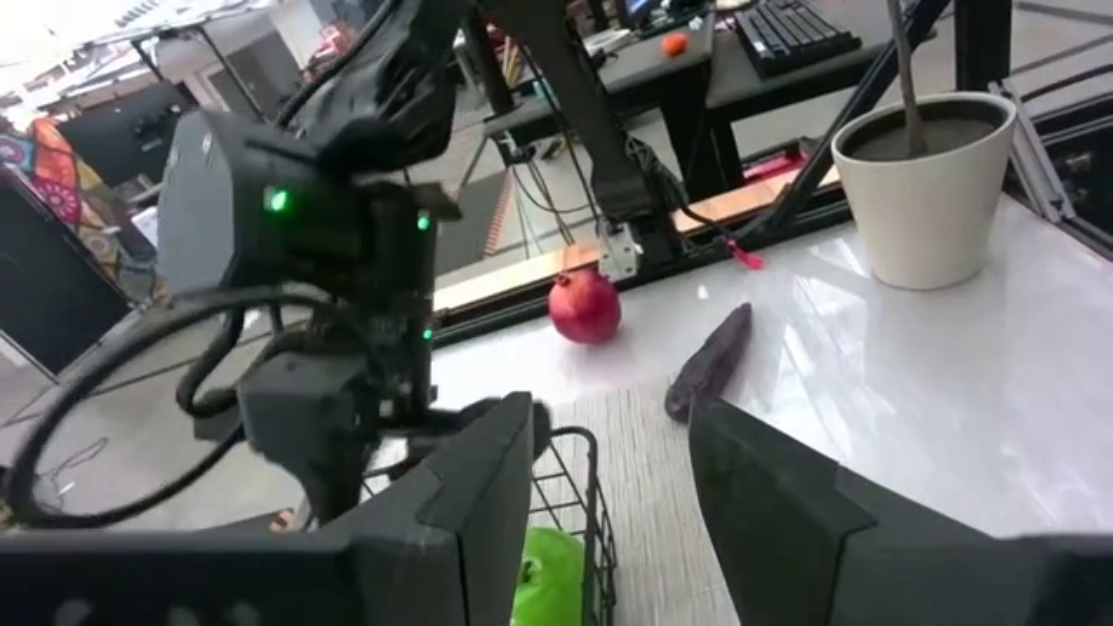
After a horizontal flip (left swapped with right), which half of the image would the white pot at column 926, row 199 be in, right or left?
left

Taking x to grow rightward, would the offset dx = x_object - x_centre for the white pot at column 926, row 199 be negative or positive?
positive

